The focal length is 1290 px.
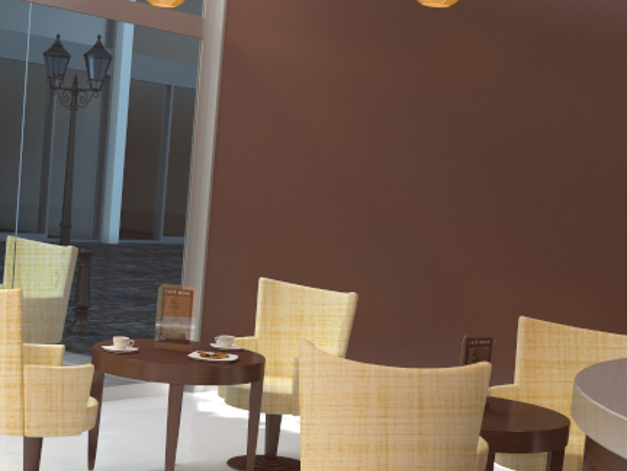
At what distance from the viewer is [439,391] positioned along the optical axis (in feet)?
14.8

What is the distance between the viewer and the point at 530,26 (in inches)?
301

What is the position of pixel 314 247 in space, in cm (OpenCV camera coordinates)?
(1, 9, 863)

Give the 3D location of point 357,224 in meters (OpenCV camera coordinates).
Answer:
(0.29, -0.07, 8.42)

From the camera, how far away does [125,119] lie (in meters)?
8.55

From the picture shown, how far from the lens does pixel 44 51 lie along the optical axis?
26.1 feet

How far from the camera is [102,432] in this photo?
7.65m

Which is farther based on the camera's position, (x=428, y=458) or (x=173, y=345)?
(x=173, y=345)

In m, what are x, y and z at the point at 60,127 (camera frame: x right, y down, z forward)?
(-1.57, -0.67, 8.10)

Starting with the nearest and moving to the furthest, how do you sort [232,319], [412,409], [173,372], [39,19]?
[412,409], [173,372], [39,19], [232,319]

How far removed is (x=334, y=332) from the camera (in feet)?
23.7

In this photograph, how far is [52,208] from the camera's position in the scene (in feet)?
26.6

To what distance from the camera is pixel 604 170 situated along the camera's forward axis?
7.26 m

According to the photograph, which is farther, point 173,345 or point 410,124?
point 410,124

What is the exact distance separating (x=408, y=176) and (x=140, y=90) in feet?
6.24

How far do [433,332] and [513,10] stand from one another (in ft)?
6.60

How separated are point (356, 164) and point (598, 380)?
15.7ft

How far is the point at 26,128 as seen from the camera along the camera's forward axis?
7889 mm

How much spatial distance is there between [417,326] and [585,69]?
1.92m

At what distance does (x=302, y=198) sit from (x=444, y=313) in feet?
4.45

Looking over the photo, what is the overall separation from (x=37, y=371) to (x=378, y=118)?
3362 millimetres

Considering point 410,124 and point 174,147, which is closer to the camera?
point 410,124

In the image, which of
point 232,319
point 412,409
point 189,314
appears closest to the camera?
point 412,409
